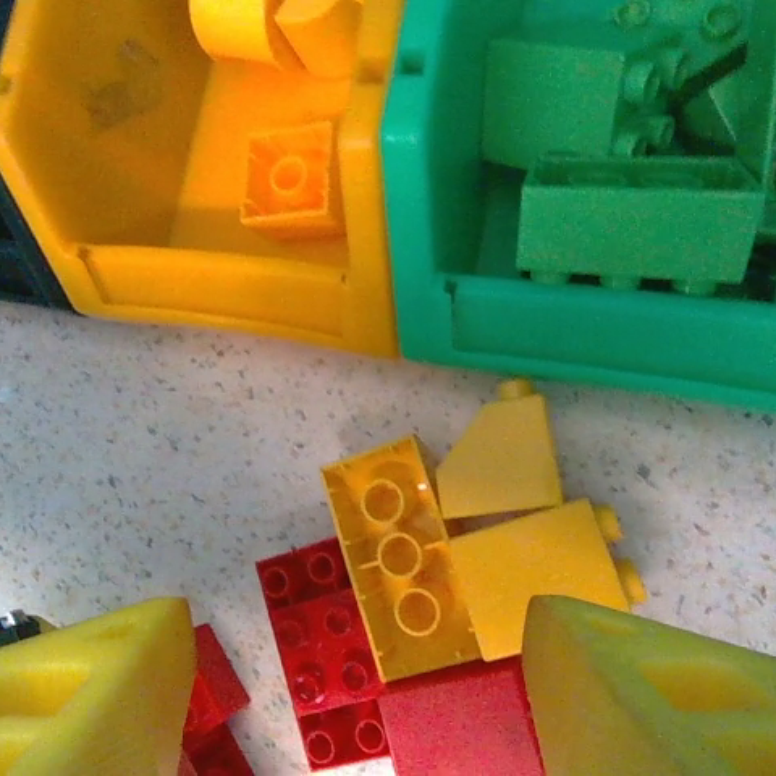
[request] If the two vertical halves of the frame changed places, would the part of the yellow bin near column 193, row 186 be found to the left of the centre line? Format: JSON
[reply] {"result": "no"}
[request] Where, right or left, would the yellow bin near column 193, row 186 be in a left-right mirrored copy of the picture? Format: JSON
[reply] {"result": "right"}
